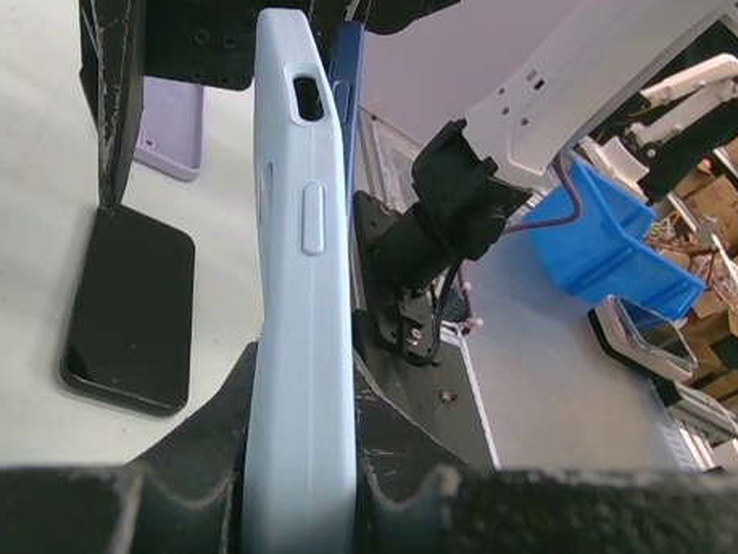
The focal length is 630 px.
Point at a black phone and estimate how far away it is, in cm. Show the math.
Location: (129, 335)
Edge pixels: (77, 296), (191, 323)
Size in pixels = sqrt((191 - 77)**2 + (323 - 296)**2) = 117 px
Physical size ~ 7.1 cm
Distance = focal length * physical size / size in pixels = 630 * 7.1 / 117 = 38.2 cm
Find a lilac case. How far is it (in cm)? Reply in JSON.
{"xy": [168, 147], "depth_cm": 50.4}
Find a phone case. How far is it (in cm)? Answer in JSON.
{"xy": [300, 445], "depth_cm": 7.9}
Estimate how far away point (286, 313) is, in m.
0.092
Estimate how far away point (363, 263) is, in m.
0.558
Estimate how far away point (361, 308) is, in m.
0.519
